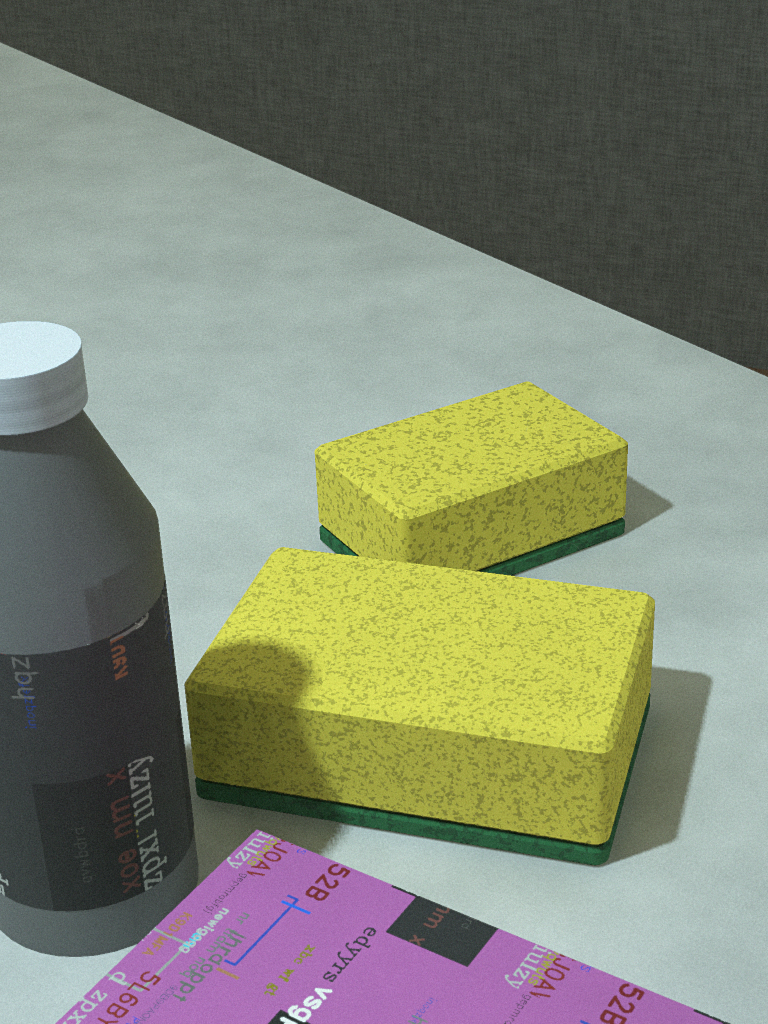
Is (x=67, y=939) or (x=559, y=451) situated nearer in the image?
(x=67, y=939)

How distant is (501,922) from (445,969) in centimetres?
6.5

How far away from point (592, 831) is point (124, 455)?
281mm

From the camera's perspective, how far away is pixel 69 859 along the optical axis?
1.326 feet

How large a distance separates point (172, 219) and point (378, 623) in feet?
1.48

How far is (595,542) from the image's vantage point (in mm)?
578

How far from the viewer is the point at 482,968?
36.2 centimetres

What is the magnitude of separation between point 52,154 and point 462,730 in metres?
0.63

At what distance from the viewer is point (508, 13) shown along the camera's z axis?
2763 mm

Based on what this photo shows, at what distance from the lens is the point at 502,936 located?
1.215ft

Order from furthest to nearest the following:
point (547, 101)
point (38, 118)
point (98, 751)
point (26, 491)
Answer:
point (547, 101)
point (38, 118)
point (98, 751)
point (26, 491)

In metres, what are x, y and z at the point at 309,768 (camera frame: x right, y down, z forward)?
(-0.020, 0.068, 0.452)

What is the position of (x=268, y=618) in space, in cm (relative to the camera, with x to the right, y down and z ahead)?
(-3.2, 3.0, 47.7)

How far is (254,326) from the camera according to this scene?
750 millimetres

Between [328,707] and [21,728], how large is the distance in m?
0.09

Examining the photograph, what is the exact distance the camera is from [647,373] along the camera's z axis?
69.5 centimetres

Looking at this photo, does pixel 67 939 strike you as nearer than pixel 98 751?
No

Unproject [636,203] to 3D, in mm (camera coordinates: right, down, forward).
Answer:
(415, -507, 2818)

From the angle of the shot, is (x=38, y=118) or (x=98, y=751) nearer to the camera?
(x=98, y=751)

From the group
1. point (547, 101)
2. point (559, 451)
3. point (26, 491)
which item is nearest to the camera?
point (26, 491)

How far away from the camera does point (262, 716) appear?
44.8 centimetres

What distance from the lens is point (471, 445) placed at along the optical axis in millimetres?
567

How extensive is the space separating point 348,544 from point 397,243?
29.9cm
